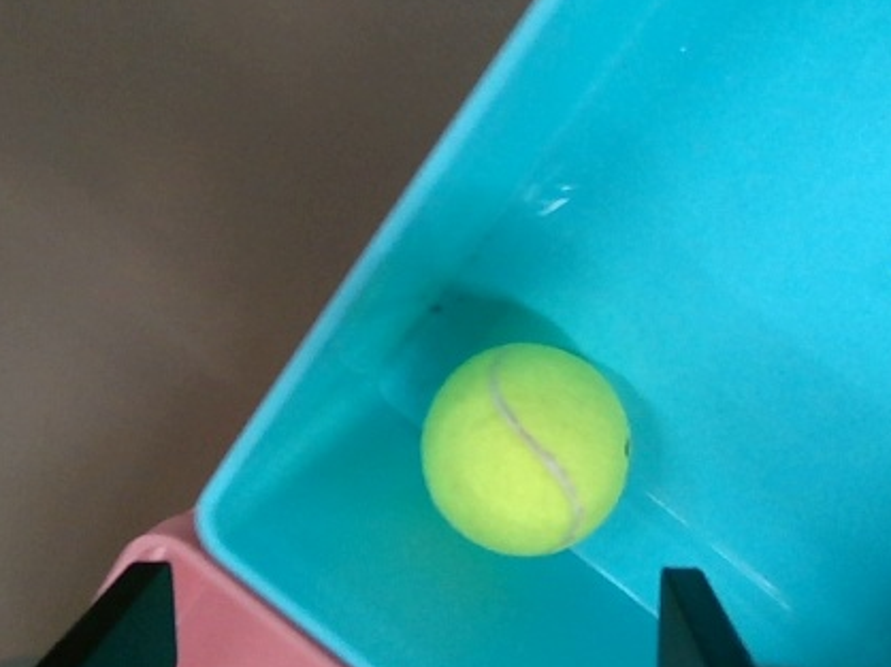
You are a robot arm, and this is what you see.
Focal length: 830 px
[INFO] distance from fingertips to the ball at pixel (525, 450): 9 centimeters.
